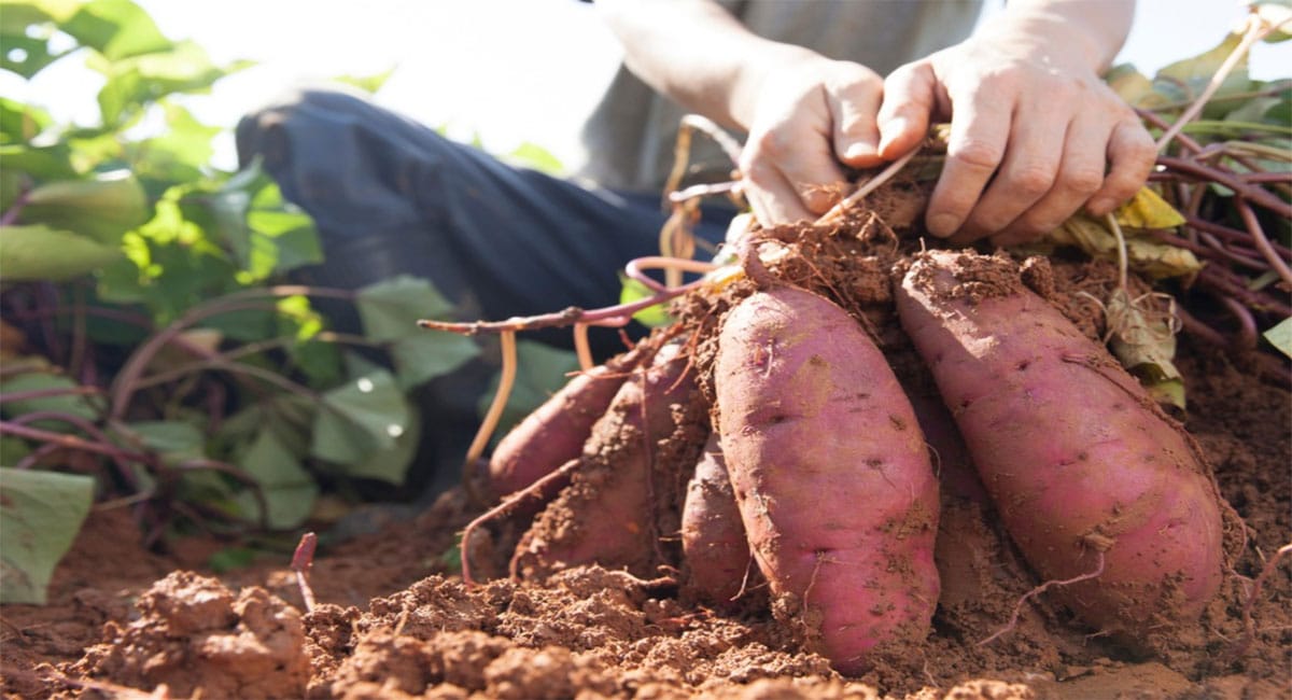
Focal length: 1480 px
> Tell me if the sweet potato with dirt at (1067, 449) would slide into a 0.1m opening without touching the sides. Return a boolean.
True
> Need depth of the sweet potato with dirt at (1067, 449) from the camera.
Maybe 0.542m.
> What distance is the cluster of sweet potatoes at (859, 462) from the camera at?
0.542m, roughly.
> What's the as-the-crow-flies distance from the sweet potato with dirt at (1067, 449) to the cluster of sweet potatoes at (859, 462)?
Approximately 0.076m.
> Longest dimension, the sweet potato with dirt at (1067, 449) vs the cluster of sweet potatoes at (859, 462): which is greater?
Probably the cluster of sweet potatoes.
